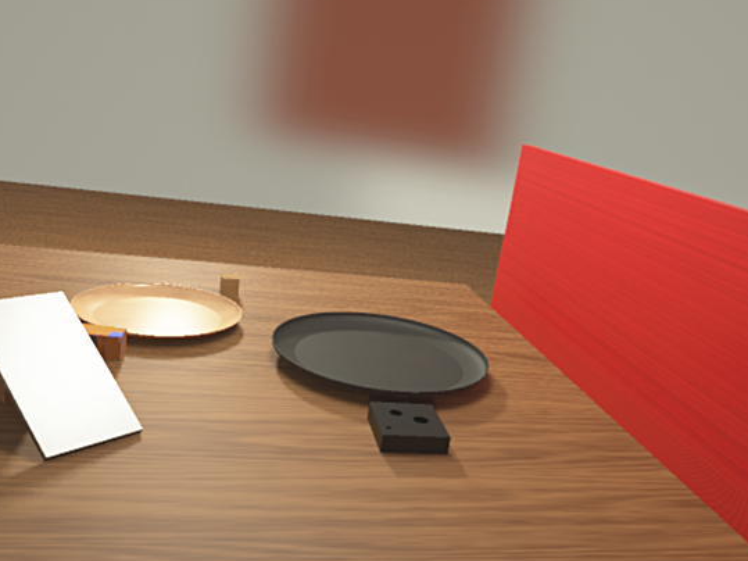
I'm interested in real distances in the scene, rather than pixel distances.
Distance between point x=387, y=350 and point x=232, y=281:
11.3 inches
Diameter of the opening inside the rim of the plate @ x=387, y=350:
10.9 inches
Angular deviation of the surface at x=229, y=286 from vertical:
1 deg
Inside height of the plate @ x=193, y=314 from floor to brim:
0.5 inches
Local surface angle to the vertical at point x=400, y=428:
89 deg
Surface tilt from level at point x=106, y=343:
89 deg
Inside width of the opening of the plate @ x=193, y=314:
8.3 inches
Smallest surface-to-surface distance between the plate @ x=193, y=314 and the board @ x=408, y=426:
10.0 inches
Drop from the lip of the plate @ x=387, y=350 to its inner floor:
0.7 inches
